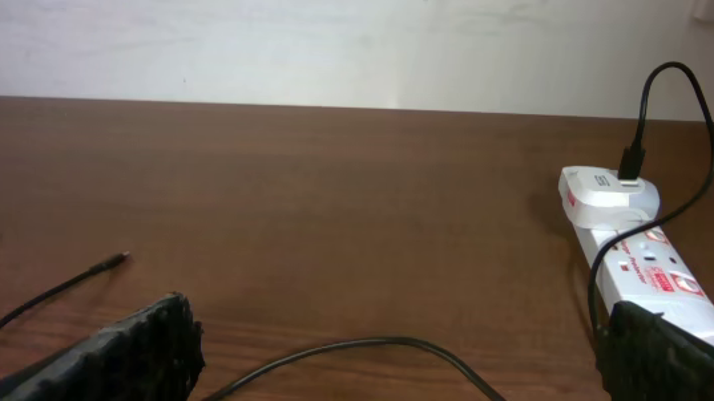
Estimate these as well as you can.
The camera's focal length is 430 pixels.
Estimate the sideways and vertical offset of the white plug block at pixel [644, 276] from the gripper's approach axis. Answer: 6.7 inches right, 5.2 inches down
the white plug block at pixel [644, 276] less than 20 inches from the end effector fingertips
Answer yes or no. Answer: Yes
